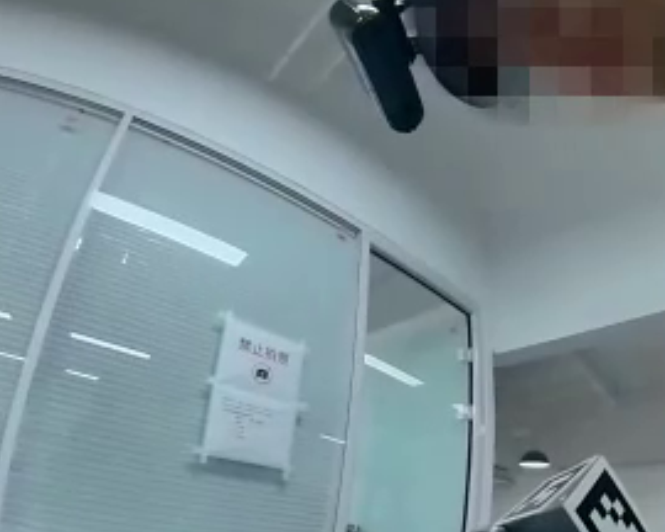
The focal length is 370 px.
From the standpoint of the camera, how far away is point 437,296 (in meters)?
2.170

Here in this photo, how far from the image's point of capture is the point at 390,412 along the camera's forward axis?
1562 mm

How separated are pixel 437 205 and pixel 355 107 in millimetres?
745

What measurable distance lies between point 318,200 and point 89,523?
1506 millimetres

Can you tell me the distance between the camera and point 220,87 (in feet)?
5.571

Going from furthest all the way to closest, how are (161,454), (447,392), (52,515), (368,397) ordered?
(447,392) → (368,397) → (161,454) → (52,515)

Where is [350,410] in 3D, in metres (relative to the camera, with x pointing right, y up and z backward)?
(0.086, -0.532, -1.359)

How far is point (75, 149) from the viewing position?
113.7cm

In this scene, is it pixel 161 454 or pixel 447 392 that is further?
pixel 447 392

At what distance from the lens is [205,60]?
1.740m

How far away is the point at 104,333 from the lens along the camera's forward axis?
3.019 ft

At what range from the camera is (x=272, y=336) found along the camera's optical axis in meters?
1.276

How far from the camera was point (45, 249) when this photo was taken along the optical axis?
0.920m

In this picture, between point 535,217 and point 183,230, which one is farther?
point 535,217

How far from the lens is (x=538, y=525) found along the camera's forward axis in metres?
0.170

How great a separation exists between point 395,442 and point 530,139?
7.486 feet

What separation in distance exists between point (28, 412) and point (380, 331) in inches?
56.11

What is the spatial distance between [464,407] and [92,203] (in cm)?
199.5

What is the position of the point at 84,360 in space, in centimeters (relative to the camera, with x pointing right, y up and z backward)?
(-66.9, -22.1, -85.0)

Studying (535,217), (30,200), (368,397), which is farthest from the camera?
(535,217)

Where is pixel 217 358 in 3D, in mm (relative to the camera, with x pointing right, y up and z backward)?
(-353, -278, -1107)

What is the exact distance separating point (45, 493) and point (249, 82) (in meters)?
1.919

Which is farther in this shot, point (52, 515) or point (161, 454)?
point (161, 454)
